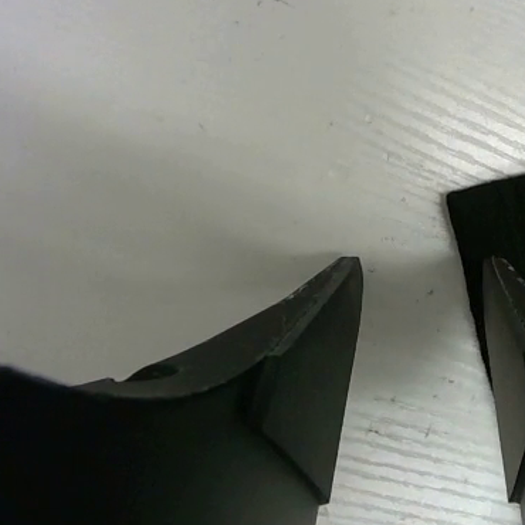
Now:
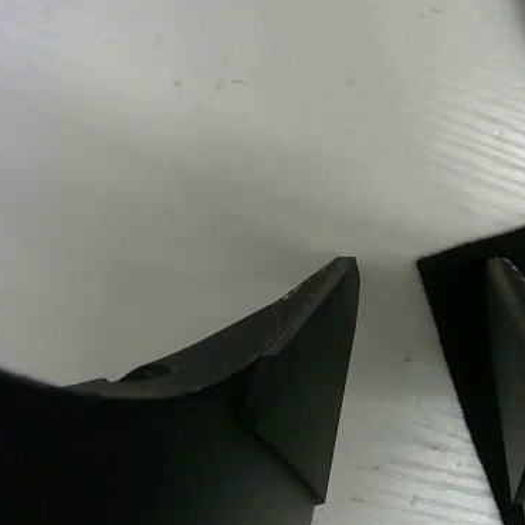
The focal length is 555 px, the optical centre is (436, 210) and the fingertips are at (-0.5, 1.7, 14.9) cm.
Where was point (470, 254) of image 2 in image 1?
[495, 192]
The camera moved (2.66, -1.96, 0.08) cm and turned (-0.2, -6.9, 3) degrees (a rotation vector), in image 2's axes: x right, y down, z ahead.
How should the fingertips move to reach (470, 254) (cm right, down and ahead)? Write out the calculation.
Match in image 1: (495, 192)
Lens distortion: small
Corrected for the turn = (495, 192) rotated by (0.2, 6.9, -3) degrees = (563, 185)
Disparity in x = 563 − 470 = 93 px
Pixels from centre = 563 − 436 = 127 px
Depth = (focal length × move right − pixels from centre × move ahead) ÷ disparity = (555 × 2.66 − 127 × 0.08) ÷ 93 = (1476.3 − 10.16) ÷ 93 = 1466.14 ÷ 93 = 15.8 cm
Right of the camera = (x − centre x) × depth ÷ focal length = (470 − 436) × 15.8 ÷ 555 = 1.0 cm
Down from the camera = (y − centre y) × depth ÷ focal length = (254 − 210) × 15.8 ÷ 555 = 1.3 cm
Offset = (right, down, depth) − fingertips = (1.0, 1.3, 15.8) − (-0.5, 1.7, 14.9) = (1.5, -0.4, 0.9) cm
Is that point where the fingertips would close? maybe
